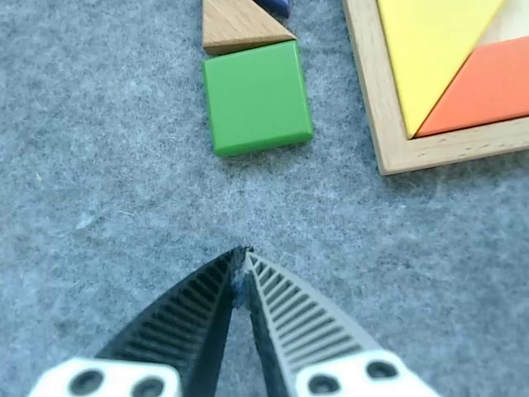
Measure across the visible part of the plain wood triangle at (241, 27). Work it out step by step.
Physical size ≈ 3.0 cm
Edge pixels: (202, 27), (285, 27)
Apparent size = 285 − 202 = 83 px
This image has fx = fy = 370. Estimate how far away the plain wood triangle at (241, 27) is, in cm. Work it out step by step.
Depth = focal length × physical size / apparent size = 370 × 3.0 / 83 = 13.4 cm
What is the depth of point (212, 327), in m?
0.096
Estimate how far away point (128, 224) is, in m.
0.139
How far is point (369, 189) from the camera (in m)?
0.129
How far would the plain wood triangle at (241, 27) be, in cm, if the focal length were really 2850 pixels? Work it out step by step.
Depth = focal length × physical size / apparent size = 2850 × 3.0 / 83 = 103.0 cm
